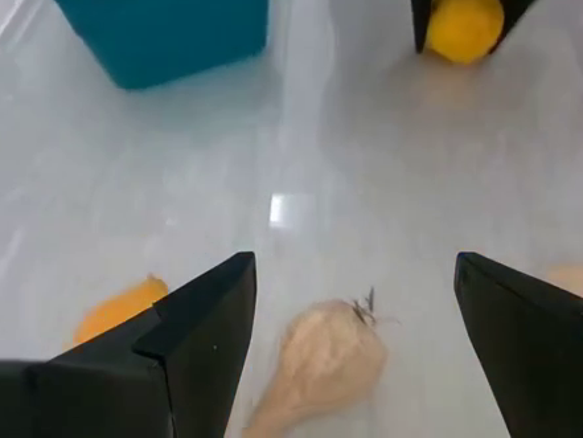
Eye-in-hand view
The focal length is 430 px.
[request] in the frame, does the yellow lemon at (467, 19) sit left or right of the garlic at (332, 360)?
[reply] Right
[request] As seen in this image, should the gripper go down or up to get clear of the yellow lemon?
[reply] Down
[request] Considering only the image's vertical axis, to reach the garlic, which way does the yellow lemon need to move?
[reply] Down
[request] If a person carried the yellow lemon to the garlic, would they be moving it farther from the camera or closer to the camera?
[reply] Closer
